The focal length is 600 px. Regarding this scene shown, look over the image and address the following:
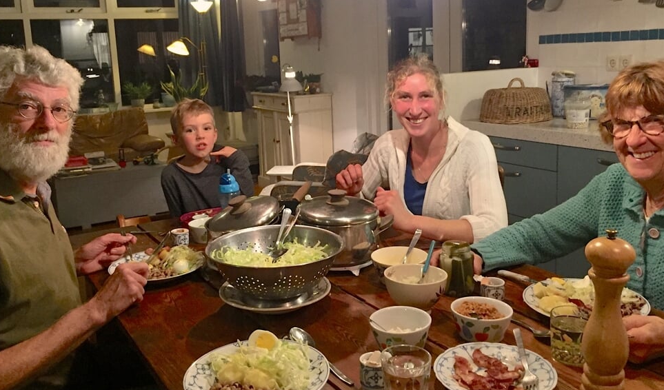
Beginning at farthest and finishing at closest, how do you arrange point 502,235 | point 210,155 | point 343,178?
1. point 210,155
2. point 343,178
3. point 502,235

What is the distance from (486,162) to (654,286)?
0.82 metres

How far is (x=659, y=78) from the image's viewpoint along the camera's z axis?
142 cm

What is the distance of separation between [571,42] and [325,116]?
7.85 feet

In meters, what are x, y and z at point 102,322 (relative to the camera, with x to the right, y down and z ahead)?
(-0.54, 0.30, 1.41)

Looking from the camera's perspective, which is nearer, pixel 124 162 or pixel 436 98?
pixel 436 98

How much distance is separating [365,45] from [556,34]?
163 cm

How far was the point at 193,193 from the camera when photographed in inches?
105

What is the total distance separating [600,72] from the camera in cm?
377

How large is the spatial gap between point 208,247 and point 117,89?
5950mm

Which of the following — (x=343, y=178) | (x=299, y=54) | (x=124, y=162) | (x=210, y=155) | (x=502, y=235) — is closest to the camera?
(x=502, y=235)

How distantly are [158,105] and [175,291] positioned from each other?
5.69 meters

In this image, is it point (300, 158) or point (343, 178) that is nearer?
point (343, 178)

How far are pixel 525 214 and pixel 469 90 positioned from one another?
3.03 ft

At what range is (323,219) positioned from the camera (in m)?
1.65

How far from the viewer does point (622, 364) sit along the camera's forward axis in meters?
0.77

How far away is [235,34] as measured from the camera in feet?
22.7

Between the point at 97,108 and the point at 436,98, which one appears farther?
the point at 97,108

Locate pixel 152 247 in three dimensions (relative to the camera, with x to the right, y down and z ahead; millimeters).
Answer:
(-602, 177, 2011)

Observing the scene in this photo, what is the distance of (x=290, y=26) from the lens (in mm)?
5934

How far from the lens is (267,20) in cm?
680

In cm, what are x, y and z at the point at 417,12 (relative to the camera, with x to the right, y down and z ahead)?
(69, -148, 488)

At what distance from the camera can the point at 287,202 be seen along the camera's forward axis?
6.49 feet
